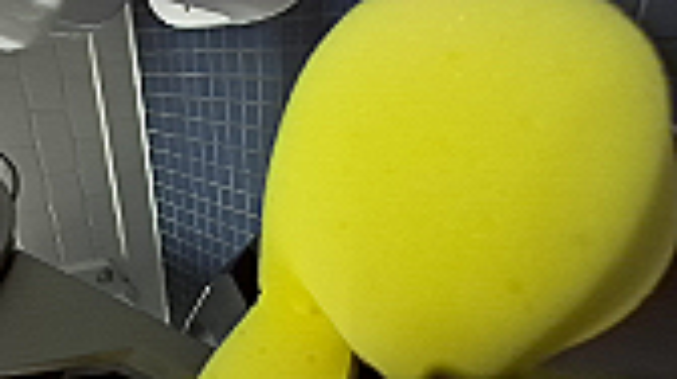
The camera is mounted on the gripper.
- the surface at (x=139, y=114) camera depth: 1008 millimetres
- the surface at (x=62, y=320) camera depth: 211 millimetres
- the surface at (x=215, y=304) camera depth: 510 millimetres
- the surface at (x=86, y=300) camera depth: 227 millimetres
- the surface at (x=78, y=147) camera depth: 910 millimetres
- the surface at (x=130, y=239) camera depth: 1069 millimetres
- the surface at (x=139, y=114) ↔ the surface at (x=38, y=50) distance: 259 millimetres
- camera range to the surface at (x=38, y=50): 812 millimetres
